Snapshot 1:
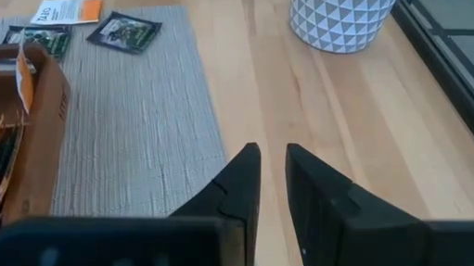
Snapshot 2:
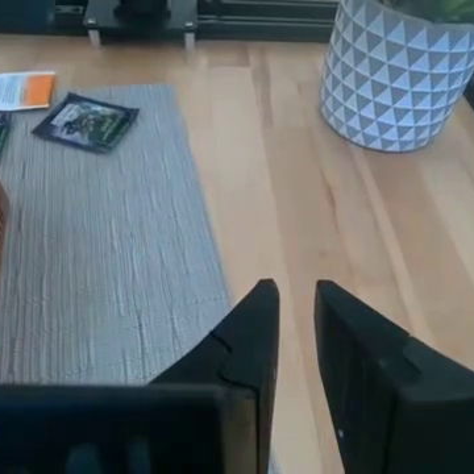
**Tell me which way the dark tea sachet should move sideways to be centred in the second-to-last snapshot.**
Right.

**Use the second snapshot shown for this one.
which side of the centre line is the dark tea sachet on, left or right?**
Left.

